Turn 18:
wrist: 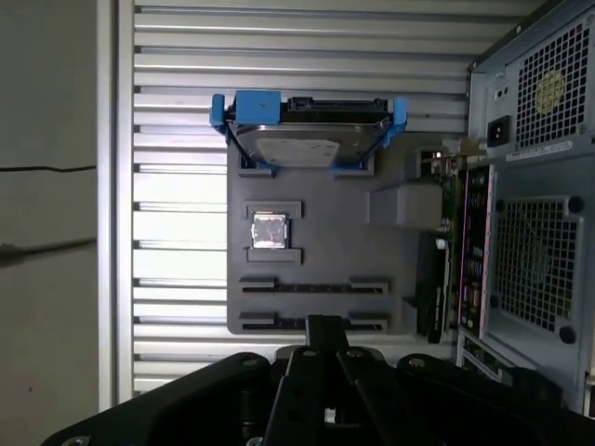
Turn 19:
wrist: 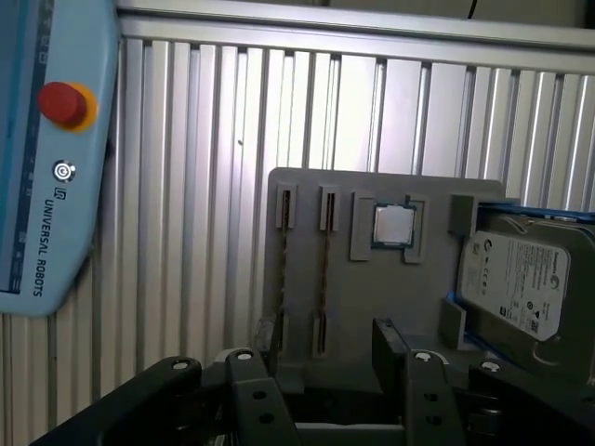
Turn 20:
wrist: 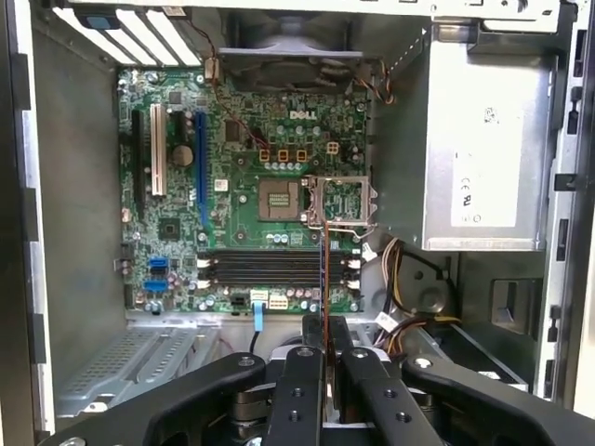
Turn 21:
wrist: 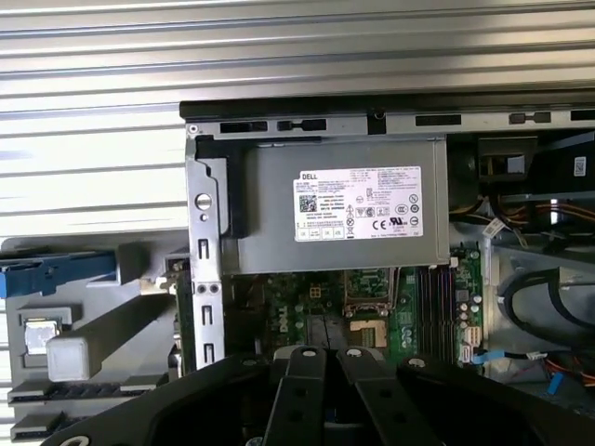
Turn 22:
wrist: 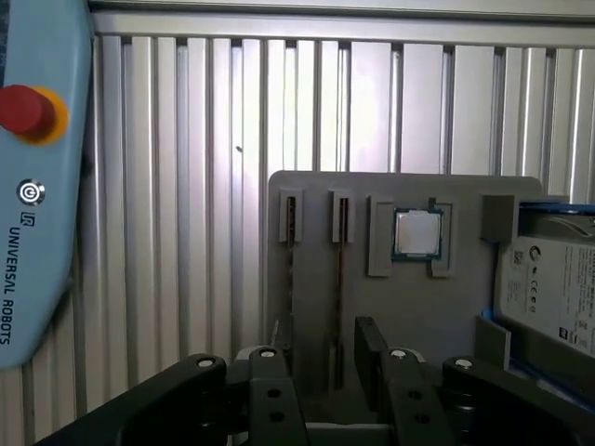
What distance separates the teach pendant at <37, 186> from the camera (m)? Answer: 0.24 m
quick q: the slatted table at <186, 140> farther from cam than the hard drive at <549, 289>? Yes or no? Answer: yes
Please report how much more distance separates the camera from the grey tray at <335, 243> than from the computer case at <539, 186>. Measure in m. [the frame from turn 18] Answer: 0.11 m
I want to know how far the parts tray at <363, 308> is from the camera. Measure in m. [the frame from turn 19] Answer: 0.33 m
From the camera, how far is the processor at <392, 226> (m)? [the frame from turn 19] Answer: 0.31 m
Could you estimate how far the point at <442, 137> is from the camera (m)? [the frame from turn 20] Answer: 0.23 m
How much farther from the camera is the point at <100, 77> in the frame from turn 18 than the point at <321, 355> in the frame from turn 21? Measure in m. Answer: 0.25 m
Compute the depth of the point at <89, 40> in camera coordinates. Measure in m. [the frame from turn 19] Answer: 0.27 m
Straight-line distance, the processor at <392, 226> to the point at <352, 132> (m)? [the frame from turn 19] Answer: 0.09 m
